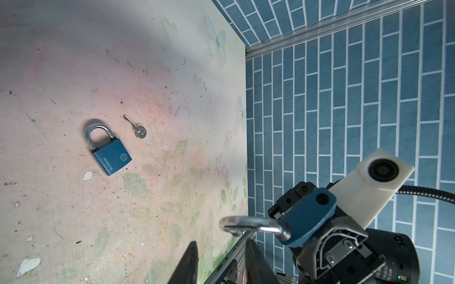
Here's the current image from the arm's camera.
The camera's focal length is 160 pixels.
How far laterally do the gripper fingers have to travel to be aligned with the small silver key at pixel (x=137, y=128) in mm? Just the number. Use signs: + is right.

-132

Distance the end effector must still advance to draw even with the small silver key at pixel (x=137, y=128) in mm? Just the number.

189

Estimate the vertical offset, in the tool frame, from the end-effector axis to the small silver key at pixel (x=137, y=128). (in mm) Just the number. Use signs: + is up.

9

